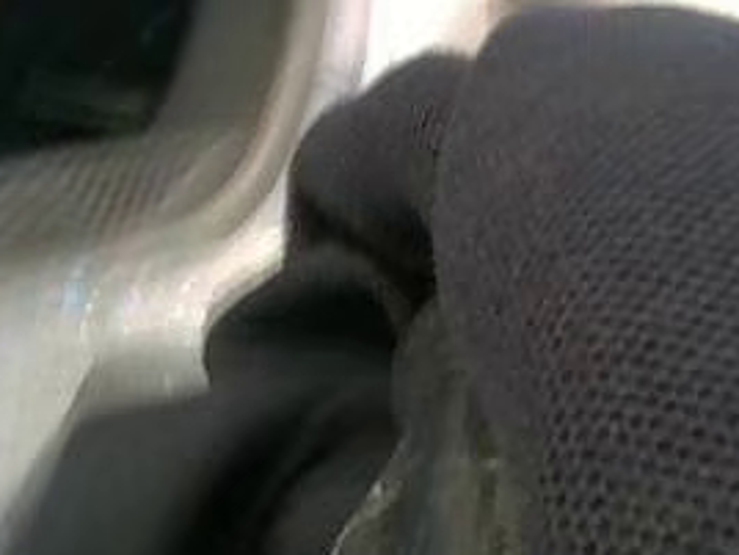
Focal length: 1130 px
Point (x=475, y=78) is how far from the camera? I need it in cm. 7.9 cm.
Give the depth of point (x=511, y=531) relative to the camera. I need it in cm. 6.2 cm.
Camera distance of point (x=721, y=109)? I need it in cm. 6.6 cm.
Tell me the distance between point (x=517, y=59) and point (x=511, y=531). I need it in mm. 32 mm.
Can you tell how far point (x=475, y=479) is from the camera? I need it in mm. 65 mm.
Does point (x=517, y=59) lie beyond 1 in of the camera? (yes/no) Yes.
